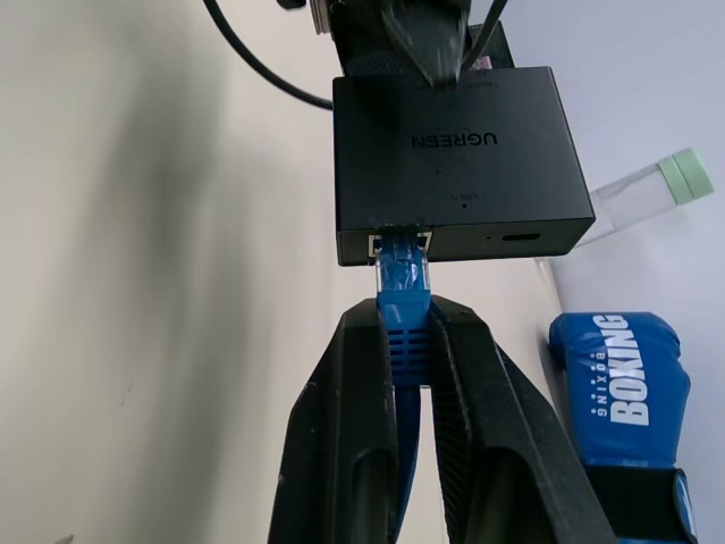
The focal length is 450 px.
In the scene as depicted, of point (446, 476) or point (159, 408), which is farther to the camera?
point (159, 408)

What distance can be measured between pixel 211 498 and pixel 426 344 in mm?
114

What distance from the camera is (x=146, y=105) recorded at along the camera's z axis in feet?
0.649

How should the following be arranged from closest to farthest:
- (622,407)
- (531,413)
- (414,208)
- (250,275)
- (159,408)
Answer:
(531,413)
(414,208)
(159,408)
(250,275)
(622,407)

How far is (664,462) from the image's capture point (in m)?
0.599

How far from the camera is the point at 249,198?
0.765 ft

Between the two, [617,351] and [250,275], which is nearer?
[250,275]

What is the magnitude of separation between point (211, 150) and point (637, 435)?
654 mm

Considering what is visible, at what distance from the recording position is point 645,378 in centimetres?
61.9

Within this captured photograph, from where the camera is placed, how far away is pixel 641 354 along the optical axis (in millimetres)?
627

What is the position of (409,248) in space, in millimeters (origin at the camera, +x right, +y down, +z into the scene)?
(11, -6, 108)

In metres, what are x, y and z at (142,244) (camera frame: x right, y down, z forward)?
(-0.085, -0.011, 0.173)

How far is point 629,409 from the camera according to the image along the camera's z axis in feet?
2.031

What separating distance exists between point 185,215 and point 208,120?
59 mm

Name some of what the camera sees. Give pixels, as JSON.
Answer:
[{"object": "still-plugged blue Ethernet cable", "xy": [399, 303]}]

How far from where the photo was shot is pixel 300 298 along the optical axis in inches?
9.47

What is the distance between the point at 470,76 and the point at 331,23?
0.193 ft

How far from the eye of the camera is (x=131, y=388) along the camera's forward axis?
0.492 feet
